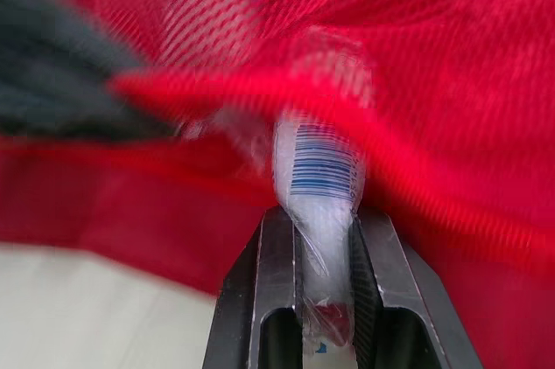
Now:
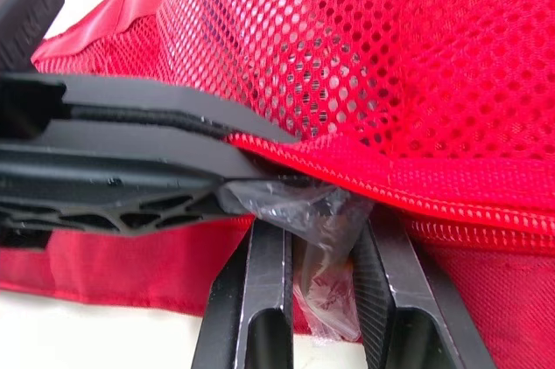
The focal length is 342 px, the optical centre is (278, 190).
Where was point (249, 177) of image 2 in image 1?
moved
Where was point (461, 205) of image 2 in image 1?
moved
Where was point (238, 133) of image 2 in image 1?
moved
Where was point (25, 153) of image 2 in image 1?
out of view
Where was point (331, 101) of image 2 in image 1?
moved
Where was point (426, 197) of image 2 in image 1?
moved
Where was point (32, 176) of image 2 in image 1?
out of view
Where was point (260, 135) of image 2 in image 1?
moved
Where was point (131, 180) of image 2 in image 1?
out of view
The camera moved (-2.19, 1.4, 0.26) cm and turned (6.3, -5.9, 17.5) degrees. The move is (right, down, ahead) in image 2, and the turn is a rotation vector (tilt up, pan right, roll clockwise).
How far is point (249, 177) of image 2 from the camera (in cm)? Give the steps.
Same point in image 1: it moved, so can't triangulate
Estimated depth ≈ 6.8 cm
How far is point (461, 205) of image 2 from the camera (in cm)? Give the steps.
Same point in image 1: it moved, so can't triangulate
Estimated depth ≈ 6.9 cm
